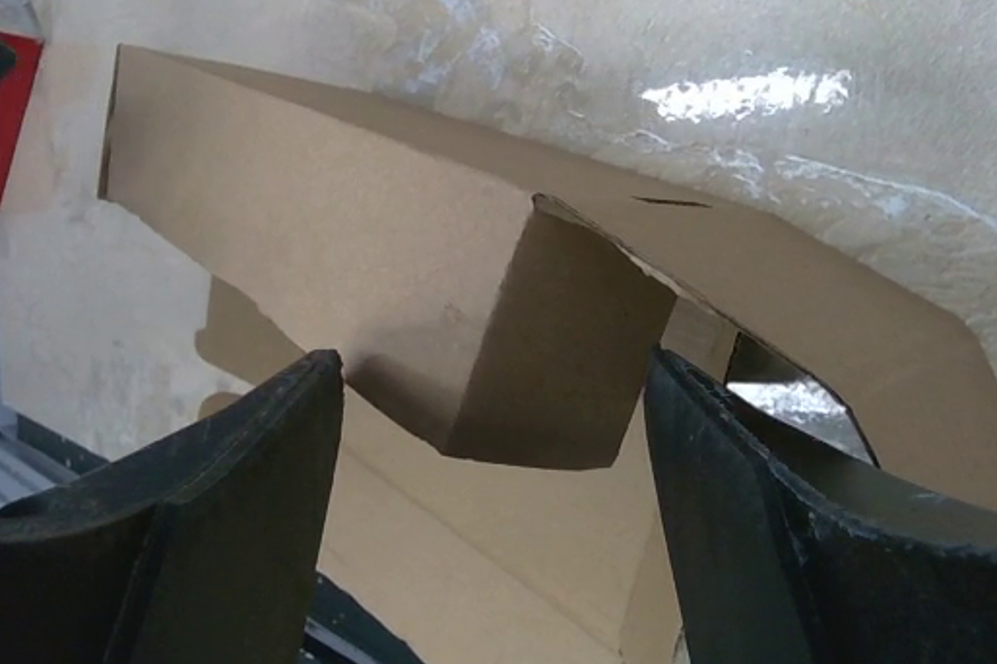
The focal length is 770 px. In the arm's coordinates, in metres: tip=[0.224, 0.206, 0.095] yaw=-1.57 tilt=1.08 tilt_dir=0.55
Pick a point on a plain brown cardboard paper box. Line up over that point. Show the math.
Plain brown cardboard paper box: at (526, 583)
Where the gripper would land: (489, 365)
Offset right in the image: about -0.064 m (measured in the arm's xy plane; from this camera angle, the point appears right of the landing spot)
Offset up in the image: about -0.090 m
Image right, in the arm's axes = (cos(yaw), sin(yaw)) = (cos(-1.57), sin(-1.57)) = (0.001, -1.000)
Image up, in the arm's axes = (-sin(yaw), cos(yaw)) = (1.000, 0.001)
Move = offset right * image right + offset up * image up = -0.064 * (0.001, -1.000) + (-0.090) * (1.000, 0.001) = (-0.090, 0.064) m
New position = tip + move = (0.224, 0.206) + (-0.090, 0.064) = (0.134, 0.270) m
Length of the move = sqrt((-0.090)^2 + 0.064^2) = 0.110 m
Lined up already (within 0.02 m)? 0.110 >= 0.02, so no
